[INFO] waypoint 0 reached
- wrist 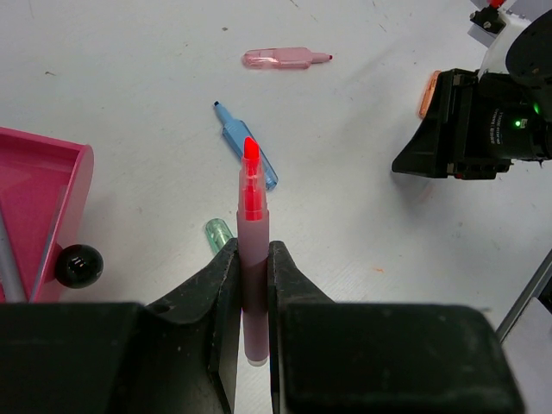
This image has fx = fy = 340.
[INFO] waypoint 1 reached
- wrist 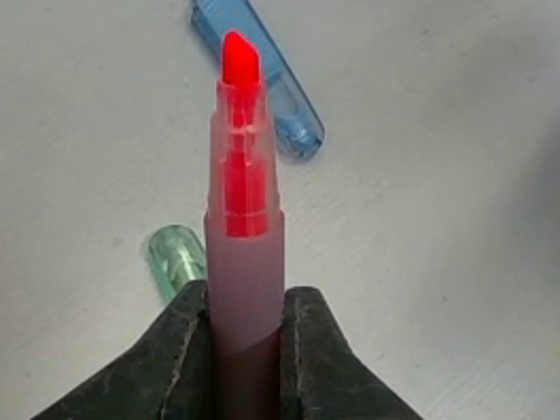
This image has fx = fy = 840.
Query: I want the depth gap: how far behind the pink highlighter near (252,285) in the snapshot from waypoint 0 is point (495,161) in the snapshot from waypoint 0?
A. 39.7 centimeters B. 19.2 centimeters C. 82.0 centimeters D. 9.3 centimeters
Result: B
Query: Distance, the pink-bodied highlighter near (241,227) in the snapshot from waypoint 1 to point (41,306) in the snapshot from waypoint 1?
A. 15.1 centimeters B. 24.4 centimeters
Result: B
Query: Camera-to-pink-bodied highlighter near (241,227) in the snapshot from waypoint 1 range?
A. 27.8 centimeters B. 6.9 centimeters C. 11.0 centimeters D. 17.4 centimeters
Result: C
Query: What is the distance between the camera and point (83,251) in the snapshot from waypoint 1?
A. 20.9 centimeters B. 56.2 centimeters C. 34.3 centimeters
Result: C
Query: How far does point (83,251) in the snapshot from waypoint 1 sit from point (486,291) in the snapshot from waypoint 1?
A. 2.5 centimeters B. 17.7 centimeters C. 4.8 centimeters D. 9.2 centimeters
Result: B
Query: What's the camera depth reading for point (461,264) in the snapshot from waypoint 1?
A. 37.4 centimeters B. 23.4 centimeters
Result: A
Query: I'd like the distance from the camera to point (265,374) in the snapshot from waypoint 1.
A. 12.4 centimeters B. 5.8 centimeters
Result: A
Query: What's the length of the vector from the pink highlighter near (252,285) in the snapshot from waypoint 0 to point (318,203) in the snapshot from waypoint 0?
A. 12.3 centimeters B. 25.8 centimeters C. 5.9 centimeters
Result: B
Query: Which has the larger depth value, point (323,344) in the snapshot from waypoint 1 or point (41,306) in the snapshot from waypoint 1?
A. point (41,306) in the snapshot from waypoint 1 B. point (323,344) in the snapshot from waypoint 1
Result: A
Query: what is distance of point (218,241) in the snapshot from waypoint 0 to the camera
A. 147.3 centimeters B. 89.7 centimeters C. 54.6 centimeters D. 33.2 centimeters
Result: D
